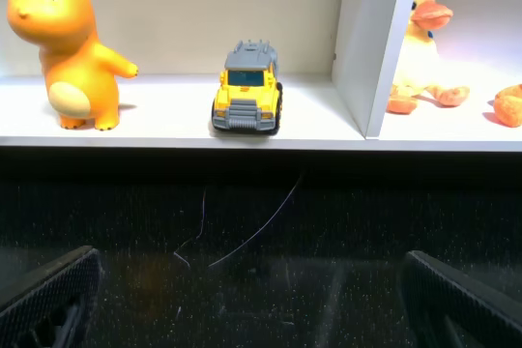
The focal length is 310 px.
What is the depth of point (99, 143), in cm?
31.1
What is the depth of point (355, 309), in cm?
24.9
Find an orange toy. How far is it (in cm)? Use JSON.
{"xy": [520, 102], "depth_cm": 28.3}
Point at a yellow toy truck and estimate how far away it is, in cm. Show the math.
Location: (247, 105)
Opposite edges: (244, 130), (253, 42)
Size in the image = √((253 − 244)² + (130 − 42)²) = 88 px
Real size ≈ 7.8 cm
Distance = focal length × real size ÷ size in the image = 310 × 7.8 ÷ 88 = 27.5 cm
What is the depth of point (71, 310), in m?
0.086
